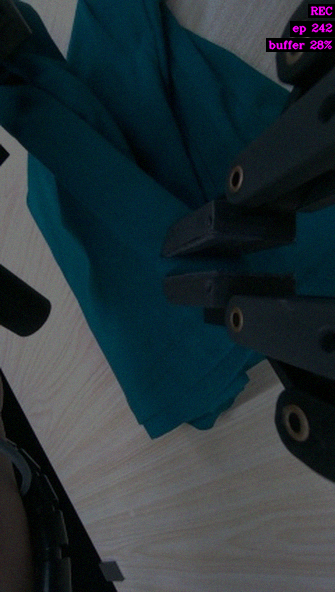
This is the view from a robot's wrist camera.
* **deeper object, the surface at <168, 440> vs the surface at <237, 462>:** the surface at <168, 440>
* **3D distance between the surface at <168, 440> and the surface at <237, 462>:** 60 millimetres
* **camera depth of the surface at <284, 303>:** 55 millimetres
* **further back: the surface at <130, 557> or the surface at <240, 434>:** the surface at <130, 557>
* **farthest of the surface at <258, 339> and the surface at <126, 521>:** the surface at <126, 521>
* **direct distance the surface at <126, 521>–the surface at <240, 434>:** 204 millimetres
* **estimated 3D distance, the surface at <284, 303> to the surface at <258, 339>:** 11 millimetres
